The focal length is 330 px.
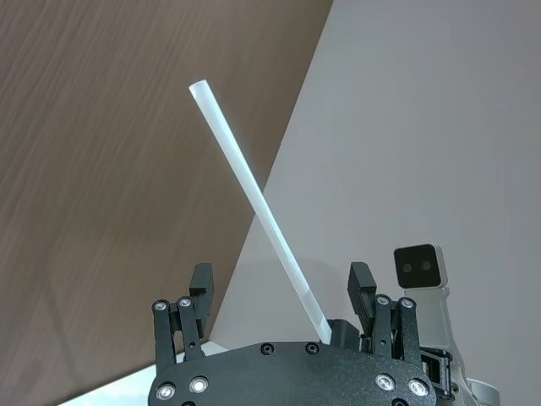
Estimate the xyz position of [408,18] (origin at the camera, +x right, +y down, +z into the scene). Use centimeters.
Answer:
(33.5, -45.9, 80.2)

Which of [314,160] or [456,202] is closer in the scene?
[456,202]

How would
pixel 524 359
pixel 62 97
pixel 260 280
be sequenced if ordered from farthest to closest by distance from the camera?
pixel 260 280
pixel 524 359
pixel 62 97

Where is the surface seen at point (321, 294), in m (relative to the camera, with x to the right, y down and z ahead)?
(0.115, 0.199, 0.759)

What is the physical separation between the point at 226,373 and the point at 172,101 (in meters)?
0.39

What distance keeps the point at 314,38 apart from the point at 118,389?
2.797 feet

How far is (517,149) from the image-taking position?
0.67m

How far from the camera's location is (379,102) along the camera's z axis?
791 mm

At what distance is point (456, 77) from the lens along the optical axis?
28.96 inches

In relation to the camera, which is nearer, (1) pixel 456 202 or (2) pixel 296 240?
(1) pixel 456 202

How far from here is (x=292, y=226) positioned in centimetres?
81.3

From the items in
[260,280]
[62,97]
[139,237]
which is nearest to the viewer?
[62,97]

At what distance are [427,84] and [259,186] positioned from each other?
1.488ft

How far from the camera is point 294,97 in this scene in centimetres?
84.8

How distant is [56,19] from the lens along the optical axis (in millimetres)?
262

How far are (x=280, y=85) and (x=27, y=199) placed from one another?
22.38 inches

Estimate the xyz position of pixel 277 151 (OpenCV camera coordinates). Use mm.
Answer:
(17, -142, 861)

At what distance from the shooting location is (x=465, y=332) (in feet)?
2.10

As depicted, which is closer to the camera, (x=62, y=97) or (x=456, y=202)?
(x=62, y=97)

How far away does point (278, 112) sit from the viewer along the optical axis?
0.78 m

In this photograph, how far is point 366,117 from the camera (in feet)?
2.61

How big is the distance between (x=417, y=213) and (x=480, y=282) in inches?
7.05

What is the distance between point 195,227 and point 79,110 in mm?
310
